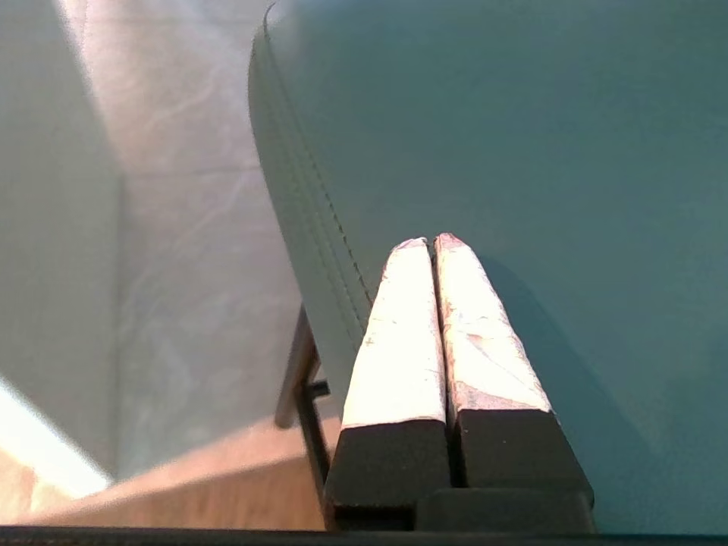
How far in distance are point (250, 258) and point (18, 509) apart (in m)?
0.497

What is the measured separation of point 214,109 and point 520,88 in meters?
1.074

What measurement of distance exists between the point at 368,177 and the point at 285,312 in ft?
2.254

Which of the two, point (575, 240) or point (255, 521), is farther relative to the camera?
point (255, 521)

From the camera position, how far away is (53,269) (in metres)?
0.578

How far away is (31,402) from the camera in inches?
18.39

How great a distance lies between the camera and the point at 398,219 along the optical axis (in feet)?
0.624

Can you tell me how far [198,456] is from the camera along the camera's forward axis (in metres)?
0.704

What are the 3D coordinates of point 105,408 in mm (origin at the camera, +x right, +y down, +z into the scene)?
(-354, 186, 685)

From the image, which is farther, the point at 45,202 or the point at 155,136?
the point at 155,136

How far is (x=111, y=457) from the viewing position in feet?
2.217

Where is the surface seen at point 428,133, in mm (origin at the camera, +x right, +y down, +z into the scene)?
(30, -63, 224)

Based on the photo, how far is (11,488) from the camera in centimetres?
64.8

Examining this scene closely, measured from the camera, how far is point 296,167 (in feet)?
0.689

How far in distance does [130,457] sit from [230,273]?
13.56 inches

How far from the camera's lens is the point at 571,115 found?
0.778 feet

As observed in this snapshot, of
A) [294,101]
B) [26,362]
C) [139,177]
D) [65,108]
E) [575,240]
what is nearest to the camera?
[575,240]

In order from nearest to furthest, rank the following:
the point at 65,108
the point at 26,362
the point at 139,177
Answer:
1. the point at 26,362
2. the point at 65,108
3. the point at 139,177

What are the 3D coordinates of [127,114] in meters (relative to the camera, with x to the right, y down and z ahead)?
(-0.532, -0.356, 1.132)

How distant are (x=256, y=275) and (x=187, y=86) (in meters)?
0.606

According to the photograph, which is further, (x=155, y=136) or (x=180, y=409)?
(x=155, y=136)

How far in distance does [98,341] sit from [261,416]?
25.4cm

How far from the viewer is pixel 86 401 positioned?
61.7cm
